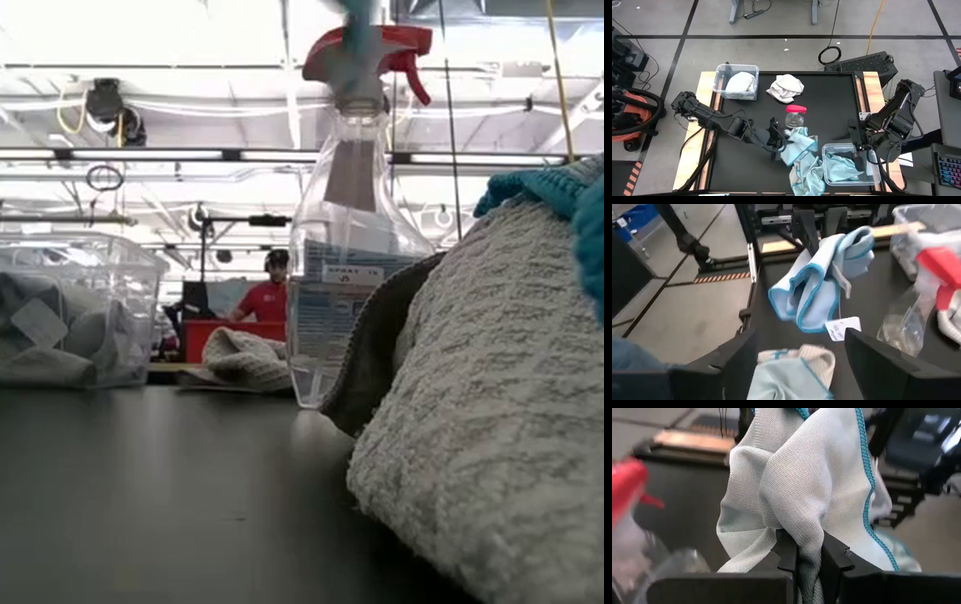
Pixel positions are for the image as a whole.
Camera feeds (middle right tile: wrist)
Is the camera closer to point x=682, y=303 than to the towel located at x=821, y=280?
no
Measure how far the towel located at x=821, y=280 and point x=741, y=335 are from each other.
About 121 millimetres.
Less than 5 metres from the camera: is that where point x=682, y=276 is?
yes
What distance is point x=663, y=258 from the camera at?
Point x=663, y=258 sits about 2667 millimetres away.
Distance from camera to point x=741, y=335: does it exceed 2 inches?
yes
